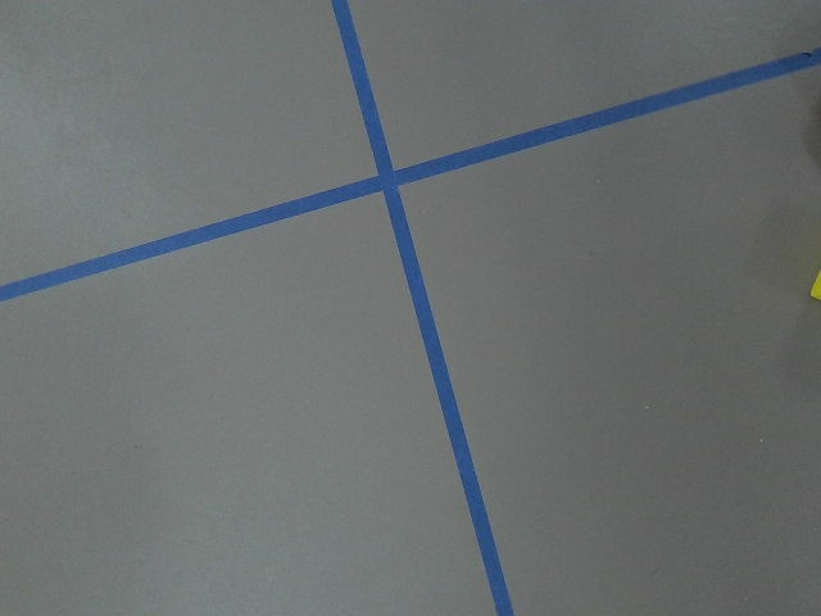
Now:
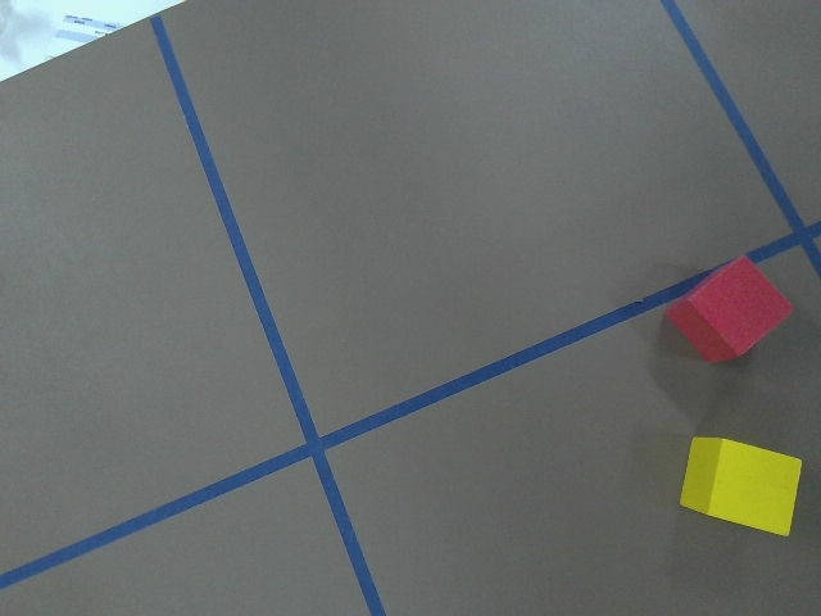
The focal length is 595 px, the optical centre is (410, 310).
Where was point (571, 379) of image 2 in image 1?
[707, 136]
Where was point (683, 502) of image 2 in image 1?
[814, 293]
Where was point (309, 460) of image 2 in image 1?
[380, 194]
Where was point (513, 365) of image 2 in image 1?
[640, 111]
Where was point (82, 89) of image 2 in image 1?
out of view
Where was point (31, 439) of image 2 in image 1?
[62, 135]
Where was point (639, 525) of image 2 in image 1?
[756, 314]
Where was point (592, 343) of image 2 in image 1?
[741, 96]
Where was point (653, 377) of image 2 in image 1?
[808, 147]
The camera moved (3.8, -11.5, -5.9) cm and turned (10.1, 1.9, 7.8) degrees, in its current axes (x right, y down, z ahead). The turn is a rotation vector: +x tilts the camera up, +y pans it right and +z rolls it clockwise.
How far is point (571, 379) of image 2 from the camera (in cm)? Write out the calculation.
In image 1: (707, 136)
Lens distortion: small
Without the rotation = (707, 136) rotated by (-10.1, -1.9, -7.8) degrees = (654, 212)
Disparity in y = 212 - 379 = -167 px
Pixels from centre = 212 - 310 = -98 px
Depth = (focal length · move down - pixels from centre · move ahead) / disparity = (595 · (-11.5) - (-98) · (-5.9)) / (-167) = (-6842.5 - 578.2) / (-167) = -7420.7 / (-167) = 44.4 cm
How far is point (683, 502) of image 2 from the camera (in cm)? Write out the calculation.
In image 1: (814, 293)
Lens distortion: small
Without the rotation = (814, 293) rotated by (-10.1, -1.9, -7.8) degrees = (788, 345)
Disparity in y = 345 - 502 = -157 px
Pixels from centre = 345 - 310 = 35 px
Depth = (focal length · move down - pixels from centre · move ahead) / disparity = (595 · (-11.5) - 35 · (-5.9)) / (-157) = (-6842.5 - (-206.5)) / (-157) = -6636 / (-157) = 42.3 cm
